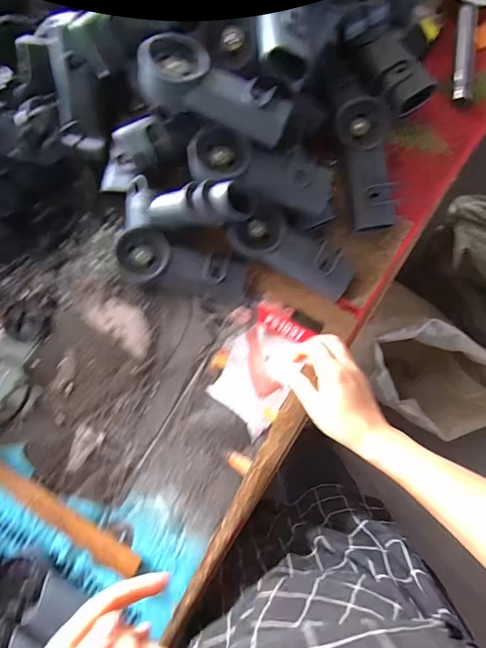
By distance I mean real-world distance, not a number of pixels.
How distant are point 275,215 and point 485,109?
34.3cm

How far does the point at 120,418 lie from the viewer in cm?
49.5

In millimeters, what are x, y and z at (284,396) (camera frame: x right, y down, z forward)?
(53, 91, 482)

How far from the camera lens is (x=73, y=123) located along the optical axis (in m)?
0.492

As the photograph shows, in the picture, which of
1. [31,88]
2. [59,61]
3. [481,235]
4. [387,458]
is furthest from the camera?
[481,235]

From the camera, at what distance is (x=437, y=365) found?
92.2 cm

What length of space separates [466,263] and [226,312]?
664 mm

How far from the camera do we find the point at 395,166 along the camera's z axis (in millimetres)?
514

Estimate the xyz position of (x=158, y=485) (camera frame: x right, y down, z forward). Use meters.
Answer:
(-0.106, 0.202, 0.480)

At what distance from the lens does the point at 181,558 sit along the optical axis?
0.458 metres

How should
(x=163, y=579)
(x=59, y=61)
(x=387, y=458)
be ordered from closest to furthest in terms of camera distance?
(x=163, y=579) < (x=387, y=458) < (x=59, y=61)

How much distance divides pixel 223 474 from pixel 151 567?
0.134m

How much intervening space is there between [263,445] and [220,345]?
0.446 feet

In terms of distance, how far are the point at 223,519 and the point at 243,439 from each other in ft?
0.318

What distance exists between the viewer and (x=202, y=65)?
0.409 metres

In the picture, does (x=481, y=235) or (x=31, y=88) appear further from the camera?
(x=481, y=235)

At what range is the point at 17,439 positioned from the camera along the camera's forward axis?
1.617 feet

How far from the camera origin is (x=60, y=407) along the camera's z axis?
49.6 centimetres

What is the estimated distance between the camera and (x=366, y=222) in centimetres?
48.8

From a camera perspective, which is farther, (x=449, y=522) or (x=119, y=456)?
(x=119, y=456)

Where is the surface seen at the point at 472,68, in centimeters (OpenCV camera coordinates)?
(31.4, -35.0, 52.6)

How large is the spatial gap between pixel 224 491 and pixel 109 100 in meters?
0.503
